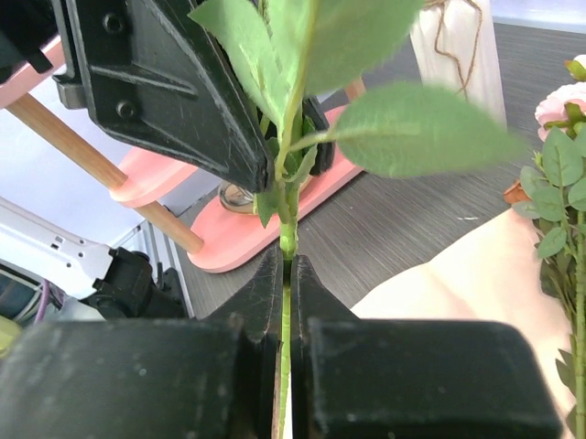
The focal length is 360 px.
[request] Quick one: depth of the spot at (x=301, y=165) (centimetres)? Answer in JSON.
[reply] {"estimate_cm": 12.1}
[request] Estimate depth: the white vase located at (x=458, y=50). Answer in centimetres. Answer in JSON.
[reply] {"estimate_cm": 35.5}
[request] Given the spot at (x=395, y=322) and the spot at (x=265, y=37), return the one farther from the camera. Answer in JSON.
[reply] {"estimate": "spot at (x=265, y=37)"}
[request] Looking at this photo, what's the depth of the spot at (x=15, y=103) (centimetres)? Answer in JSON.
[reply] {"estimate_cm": 36.7}
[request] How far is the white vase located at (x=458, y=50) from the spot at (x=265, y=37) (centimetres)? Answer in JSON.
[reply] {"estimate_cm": 32.9}
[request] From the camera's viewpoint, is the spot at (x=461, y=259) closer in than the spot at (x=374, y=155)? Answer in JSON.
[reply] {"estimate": false}
